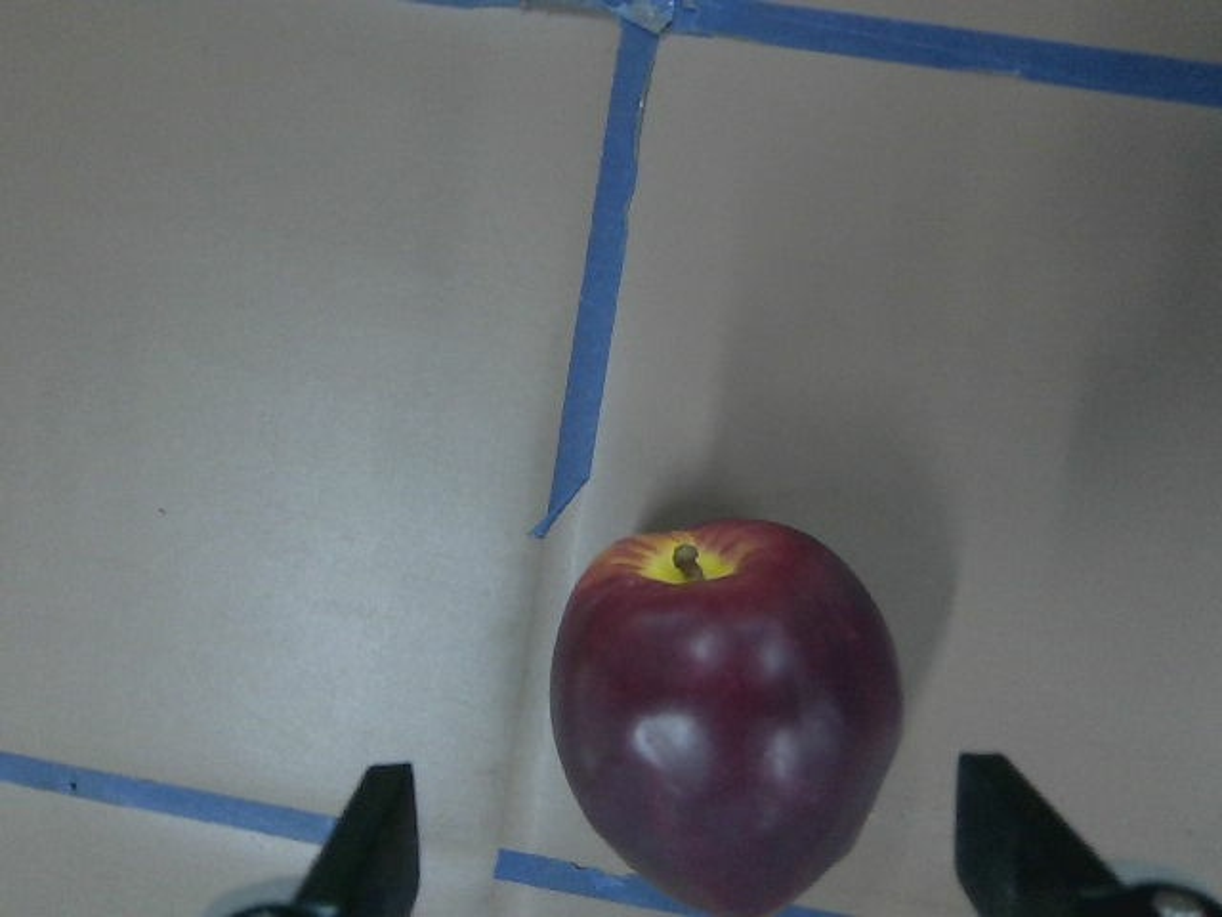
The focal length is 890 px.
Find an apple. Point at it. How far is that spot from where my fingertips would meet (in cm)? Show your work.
Where the fingertips would meet: pixel (680, 778), depth: about 16.0 cm
Apple: pixel (724, 707), depth: about 18.6 cm
Ahead = object depth - fingertip depth = 18.6 - 16.0 = 2.6 cm
Right of the fingertips: about 1.1 cm
Down from the fingertips: about -0.5 cm
Distance = sqrt(ahead^2 + right^2 + down^2) = sqrt(2.6^2 + 1.1^2 + (-0.5)^2) = 2.9 cm
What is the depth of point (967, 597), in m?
0.236
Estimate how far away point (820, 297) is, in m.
0.228
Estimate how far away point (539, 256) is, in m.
0.233
